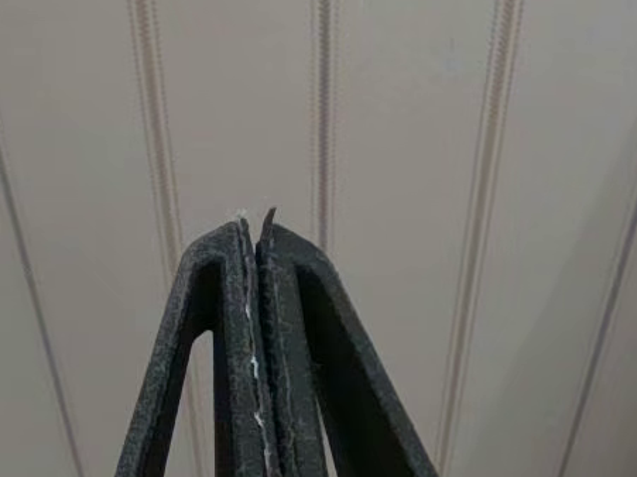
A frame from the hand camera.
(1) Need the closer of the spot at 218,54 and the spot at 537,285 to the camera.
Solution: spot at 218,54
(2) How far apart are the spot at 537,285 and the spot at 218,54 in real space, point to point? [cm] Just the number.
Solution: 36.0
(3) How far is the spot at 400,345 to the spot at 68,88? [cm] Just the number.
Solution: 38.7
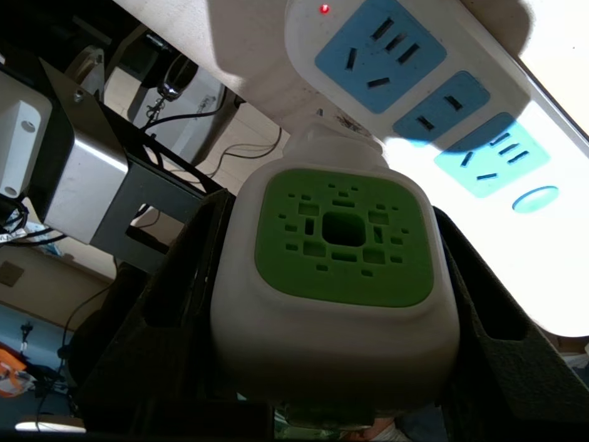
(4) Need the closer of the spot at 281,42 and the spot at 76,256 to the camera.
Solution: spot at 281,42
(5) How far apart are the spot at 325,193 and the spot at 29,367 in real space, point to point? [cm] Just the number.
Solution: 184.1
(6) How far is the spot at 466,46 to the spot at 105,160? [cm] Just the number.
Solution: 31.0
